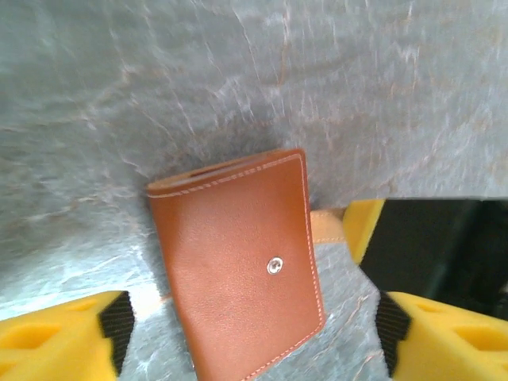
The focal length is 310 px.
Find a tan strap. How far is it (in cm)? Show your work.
Location: (325, 226)
Opposite edges: (327, 209), (330, 242)
Size in the image = √((330 - 327)² + (242 - 209)²) = 33 px
Physical size ≈ 2.0 cm
Depth = focal length · physical size / size in the image = 310 · 2.0 / 33 = 18.8 cm
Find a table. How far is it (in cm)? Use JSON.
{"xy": [239, 79], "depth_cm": 14.7}
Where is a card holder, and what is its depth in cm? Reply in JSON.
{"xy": [239, 263], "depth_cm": 13.8}
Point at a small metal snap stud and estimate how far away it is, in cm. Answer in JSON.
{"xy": [275, 266], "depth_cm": 14.9}
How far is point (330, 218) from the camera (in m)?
0.180
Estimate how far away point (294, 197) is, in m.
0.148
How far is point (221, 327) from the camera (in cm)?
13.9
